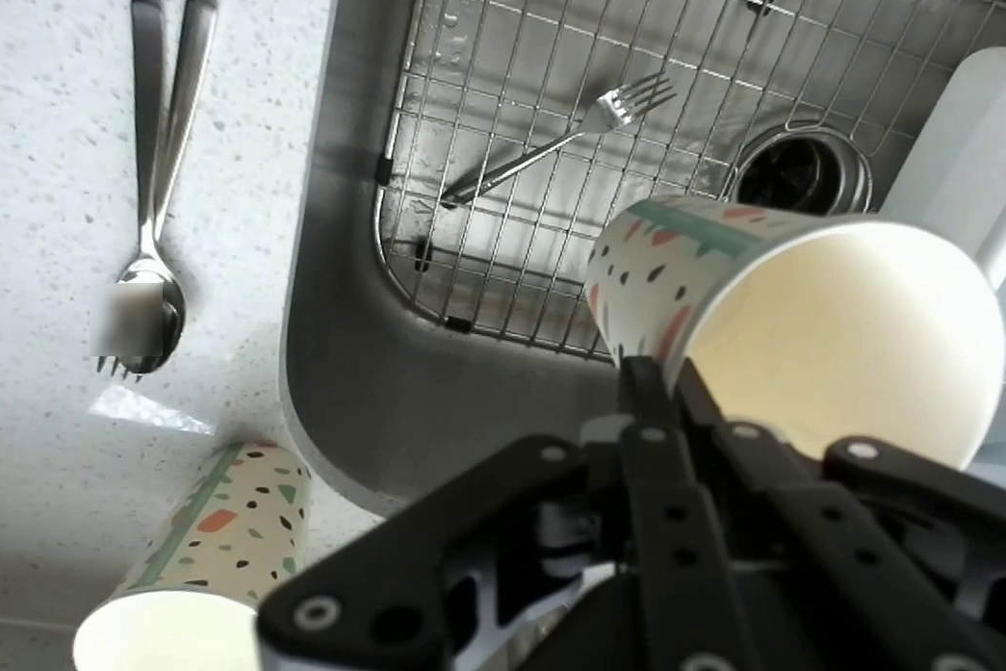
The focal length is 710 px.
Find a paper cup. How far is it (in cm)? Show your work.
Position in the image: (831, 313)
Edge pixels: (591, 308), (1004, 357)
Apparent size = √((1004 - 591)² + (357 - 308)²) = 416 px
True size ≈ 11.1 cm
Depth = focal length × true size / apparent size = 710 × 11.1 / 416 = 18.9 cm
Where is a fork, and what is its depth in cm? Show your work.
Position in the image: (638, 96)
Edge pixels: (441, 196), (669, 82)
Apparent size = √((669 - 441)² + (196 - 82)²) = 255 px
True size ≈ 19.2 cm
Depth = focal length × true size / apparent size = 710 × 19.2 / 255 = 53.5 cm
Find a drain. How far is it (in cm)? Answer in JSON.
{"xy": [805, 171], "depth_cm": 59.7}
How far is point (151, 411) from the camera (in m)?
0.365
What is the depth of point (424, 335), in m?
0.590
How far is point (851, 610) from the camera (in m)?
0.079
